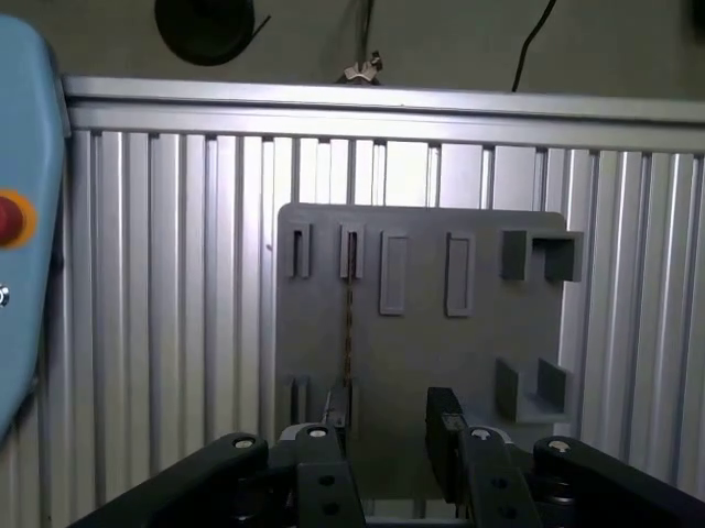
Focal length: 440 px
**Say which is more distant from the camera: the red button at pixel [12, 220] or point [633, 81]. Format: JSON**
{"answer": "point [633, 81]"}

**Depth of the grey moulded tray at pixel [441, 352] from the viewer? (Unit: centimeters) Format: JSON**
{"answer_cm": 31.4}

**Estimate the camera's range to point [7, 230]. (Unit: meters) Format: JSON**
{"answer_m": 0.258}

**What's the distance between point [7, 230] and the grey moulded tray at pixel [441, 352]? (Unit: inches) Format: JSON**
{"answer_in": 11.4}

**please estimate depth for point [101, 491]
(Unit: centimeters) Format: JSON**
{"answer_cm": 31.8}

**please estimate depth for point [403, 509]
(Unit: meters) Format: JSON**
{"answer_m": 0.329}

